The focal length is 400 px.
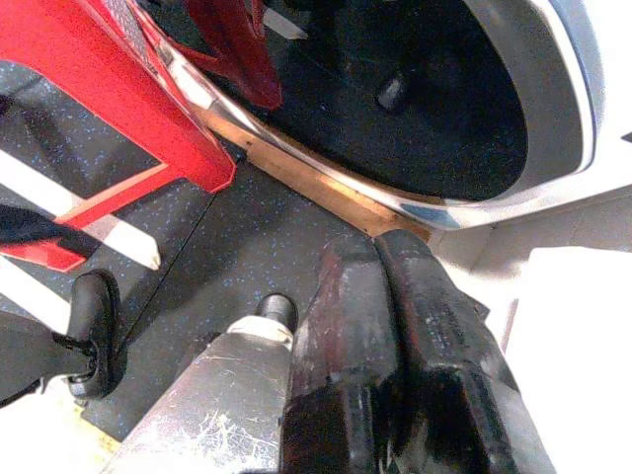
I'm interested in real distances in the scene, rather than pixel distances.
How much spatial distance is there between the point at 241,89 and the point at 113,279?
1.213ft

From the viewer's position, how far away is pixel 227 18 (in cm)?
40.3

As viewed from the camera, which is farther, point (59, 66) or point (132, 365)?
point (132, 365)

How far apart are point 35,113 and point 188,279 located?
384 mm

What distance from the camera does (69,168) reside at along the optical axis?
65.5cm

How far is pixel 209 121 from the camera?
0.696 meters

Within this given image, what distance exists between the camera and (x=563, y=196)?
323 mm

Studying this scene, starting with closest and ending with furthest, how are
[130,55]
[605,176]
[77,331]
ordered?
1. [605,176]
2. [130,55]
3. [77,331]

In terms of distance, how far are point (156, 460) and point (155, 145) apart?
418mm

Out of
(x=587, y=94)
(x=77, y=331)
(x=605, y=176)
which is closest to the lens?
(x=587, y=94)

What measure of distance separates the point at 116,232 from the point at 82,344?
182 mm

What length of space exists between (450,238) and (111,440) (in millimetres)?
670

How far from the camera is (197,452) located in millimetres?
113

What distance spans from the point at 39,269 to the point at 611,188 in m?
0.772

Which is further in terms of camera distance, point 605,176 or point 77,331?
point 77,331

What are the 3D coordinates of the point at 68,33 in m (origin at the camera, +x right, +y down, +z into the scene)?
(-0.187, -0.149, 0.295)

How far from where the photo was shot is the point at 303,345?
0.062 metres

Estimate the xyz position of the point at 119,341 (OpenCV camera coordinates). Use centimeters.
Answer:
(-31.7, 17.6, 63.2)

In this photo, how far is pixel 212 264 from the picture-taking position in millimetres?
643

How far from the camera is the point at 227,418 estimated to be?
12.7 centimetres

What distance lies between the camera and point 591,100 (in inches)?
7.76

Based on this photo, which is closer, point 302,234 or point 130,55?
point 130,55

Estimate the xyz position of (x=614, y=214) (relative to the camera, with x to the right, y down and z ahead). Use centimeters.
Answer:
(33.0, -1.9, 43.6)
